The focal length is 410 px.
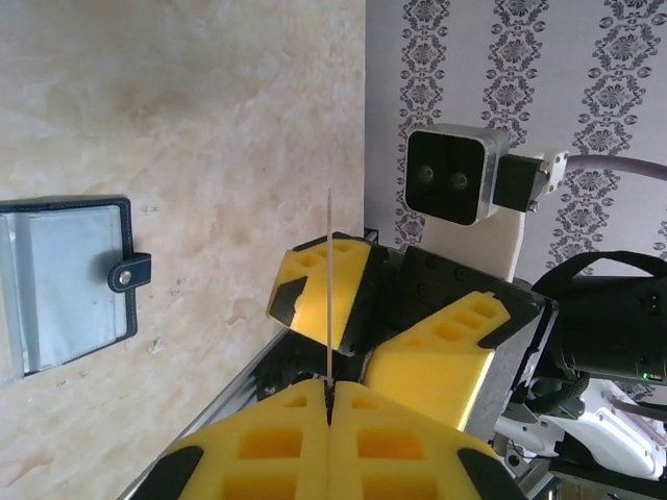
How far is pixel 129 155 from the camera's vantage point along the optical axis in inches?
11.26

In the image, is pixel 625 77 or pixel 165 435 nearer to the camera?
pixel 165 435

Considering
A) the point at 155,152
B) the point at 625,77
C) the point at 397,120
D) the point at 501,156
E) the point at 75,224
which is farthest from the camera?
the point at 397,120

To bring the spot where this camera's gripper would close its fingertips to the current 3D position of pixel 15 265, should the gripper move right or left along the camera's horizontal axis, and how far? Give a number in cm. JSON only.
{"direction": "left", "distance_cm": 17.2}

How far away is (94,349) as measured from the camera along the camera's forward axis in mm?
278

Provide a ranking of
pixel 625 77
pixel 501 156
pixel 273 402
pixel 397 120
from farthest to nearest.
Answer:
pixel 397 120
pixel 625 77
pixel 501 156
pixel 273 402

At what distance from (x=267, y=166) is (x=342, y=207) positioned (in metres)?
0.216

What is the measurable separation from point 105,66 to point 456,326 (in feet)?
0.866

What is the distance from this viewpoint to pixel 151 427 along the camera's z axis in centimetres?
34.8

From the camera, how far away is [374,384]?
13.0cm

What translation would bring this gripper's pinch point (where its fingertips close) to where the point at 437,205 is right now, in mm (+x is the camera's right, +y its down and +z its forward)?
(48, -56, 89)

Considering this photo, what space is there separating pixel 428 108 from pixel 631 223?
1.154ft

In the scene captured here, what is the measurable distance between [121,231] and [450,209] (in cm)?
22.2

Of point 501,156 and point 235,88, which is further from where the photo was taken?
point 235,88

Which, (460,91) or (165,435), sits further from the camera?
(460,91)

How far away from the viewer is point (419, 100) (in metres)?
0.668

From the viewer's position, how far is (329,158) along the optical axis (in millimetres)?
568

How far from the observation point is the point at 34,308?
0.775ft

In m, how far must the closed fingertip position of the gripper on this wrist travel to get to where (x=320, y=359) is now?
0.445

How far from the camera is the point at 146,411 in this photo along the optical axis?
341 millimetres

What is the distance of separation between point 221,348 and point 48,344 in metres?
0.187

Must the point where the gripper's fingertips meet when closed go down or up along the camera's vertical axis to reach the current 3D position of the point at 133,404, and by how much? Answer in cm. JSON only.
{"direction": "down", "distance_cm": 8.7}

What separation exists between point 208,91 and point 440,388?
0.310 m

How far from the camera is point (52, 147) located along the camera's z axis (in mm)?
239

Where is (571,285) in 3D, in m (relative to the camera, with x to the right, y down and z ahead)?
(0.141, 0.019, 0.235)

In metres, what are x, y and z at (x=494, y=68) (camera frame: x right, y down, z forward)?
(0.249, -0.275, 0.603)

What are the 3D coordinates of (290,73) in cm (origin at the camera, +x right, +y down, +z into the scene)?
(-4.0, -19.7, 44.7)
